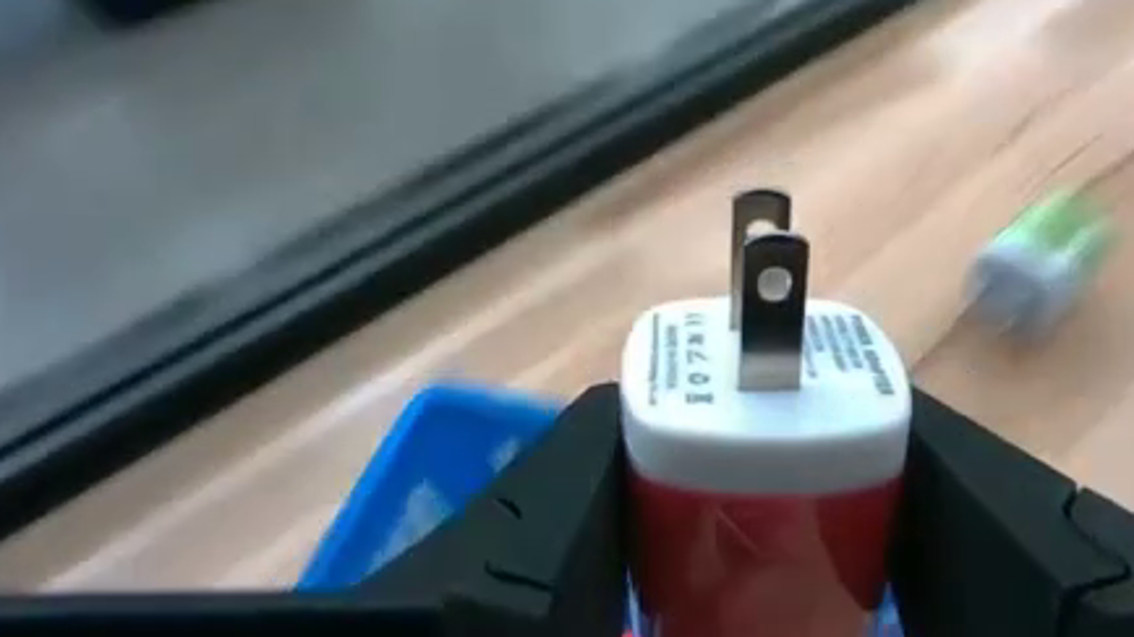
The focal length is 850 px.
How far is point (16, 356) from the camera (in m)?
1.414
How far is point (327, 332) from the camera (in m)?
0.272
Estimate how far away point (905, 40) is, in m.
0.389
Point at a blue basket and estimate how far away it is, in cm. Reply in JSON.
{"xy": [469, 426], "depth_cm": 18.8}
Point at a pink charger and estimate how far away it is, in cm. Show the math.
Position in the image: (764, 374)
Opposite edges: (629, 447), (908, 432)
Apparent size = sqrt((908 - 629)^2 + (447 - 432)^2) = 279 px
Actual size: about 2.7 cm
Distance from the camera = focal length * actual size / apparent size = 850 * 2.7 / 279 = 8.2 cm
